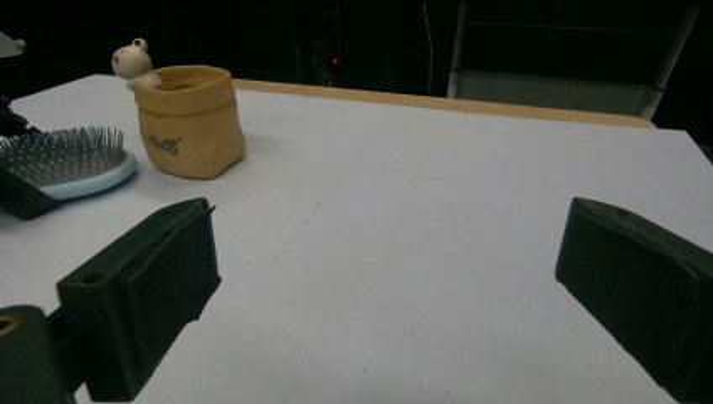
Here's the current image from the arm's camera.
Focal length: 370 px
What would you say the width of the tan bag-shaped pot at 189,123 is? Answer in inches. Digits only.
3.1

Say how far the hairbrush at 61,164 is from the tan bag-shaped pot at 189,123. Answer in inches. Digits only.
4.6

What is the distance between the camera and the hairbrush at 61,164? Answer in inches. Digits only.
11.6

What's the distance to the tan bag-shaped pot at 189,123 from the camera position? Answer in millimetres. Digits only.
279

